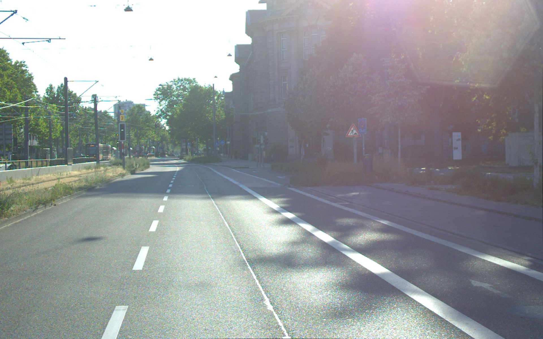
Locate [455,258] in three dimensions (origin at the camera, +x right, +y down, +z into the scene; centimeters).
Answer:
(266, 132, 1385)

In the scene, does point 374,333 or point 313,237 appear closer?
point 374,333

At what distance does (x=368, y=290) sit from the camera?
35.3 ft

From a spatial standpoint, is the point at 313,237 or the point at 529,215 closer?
the point at 313,237

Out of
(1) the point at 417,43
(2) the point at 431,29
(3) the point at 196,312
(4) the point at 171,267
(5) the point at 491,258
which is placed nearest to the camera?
(3) the point at 196,312

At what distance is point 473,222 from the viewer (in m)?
19.8

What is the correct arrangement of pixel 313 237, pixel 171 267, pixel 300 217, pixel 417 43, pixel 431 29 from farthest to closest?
pixel 417 43, pixel 431 29, pixel 300 217, pixel 313 237, pixel 171 267

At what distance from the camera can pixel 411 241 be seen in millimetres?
16431

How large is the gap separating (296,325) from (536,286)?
3.75 meters

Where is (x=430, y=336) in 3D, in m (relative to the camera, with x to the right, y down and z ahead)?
(1.35, 1.42, 8.15)

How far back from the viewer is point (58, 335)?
814 centimetres

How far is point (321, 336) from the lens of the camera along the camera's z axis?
8140 mm

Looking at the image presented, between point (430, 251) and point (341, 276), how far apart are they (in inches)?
131

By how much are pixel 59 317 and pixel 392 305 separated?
3236 mm

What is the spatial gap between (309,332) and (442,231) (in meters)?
10.4

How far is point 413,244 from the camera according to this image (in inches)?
625

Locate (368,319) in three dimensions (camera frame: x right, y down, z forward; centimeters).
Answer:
(91, 139, 886)

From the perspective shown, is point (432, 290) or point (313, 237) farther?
point (313, 237)

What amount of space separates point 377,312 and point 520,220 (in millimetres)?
11223

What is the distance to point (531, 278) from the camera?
1184cm

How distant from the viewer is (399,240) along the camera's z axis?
53.9 ft

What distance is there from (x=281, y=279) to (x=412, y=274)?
174 cm

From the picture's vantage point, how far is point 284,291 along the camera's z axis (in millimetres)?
10681
